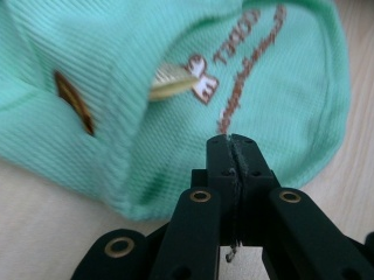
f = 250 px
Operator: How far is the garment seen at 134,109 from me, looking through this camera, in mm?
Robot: 88 mm
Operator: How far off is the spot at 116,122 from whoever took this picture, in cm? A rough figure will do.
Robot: 9 cm
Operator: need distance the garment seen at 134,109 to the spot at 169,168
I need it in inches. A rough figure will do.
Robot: 1 in
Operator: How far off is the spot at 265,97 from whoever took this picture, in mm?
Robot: 124 mm
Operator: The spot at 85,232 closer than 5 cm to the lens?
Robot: No
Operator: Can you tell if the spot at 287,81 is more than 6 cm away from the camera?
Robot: Yes
